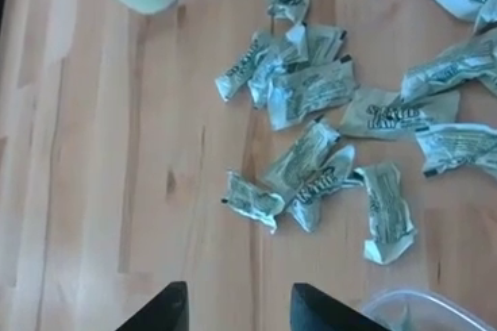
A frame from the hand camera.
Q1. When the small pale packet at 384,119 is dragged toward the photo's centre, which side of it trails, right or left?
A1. right

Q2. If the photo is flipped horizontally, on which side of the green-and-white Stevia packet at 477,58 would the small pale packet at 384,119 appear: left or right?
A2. right

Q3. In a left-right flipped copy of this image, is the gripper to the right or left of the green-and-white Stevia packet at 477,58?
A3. right

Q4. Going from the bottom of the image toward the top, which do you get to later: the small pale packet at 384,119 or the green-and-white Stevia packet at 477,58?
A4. the green-and-white Stevia packet

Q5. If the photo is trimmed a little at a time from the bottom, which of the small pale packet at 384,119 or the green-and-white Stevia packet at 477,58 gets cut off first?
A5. the small pale packet

